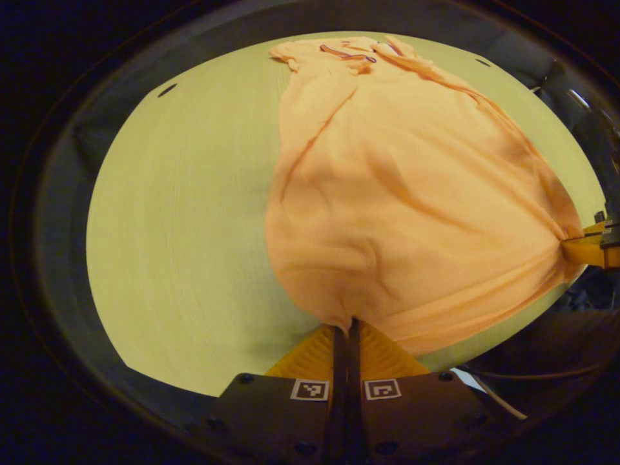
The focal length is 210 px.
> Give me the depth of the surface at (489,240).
approx. 13.1 cm
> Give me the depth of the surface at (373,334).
approx. 10.7 cm
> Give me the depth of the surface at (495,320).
approx. 12.5 cm
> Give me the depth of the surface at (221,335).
approx. 15.5 cm
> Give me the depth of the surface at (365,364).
approx. 7.7 cm
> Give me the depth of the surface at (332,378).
approx. 6.8 cm
